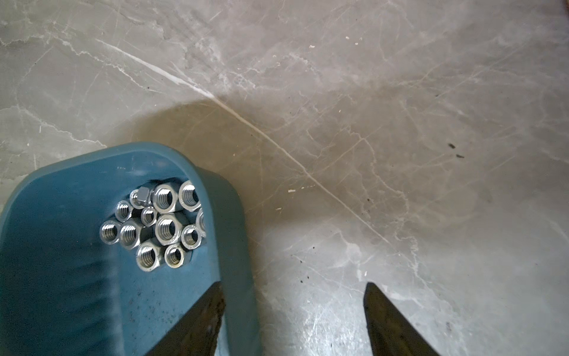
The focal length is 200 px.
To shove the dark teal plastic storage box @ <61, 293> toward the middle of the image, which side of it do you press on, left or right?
Left

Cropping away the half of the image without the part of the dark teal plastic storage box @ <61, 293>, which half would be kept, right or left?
Left

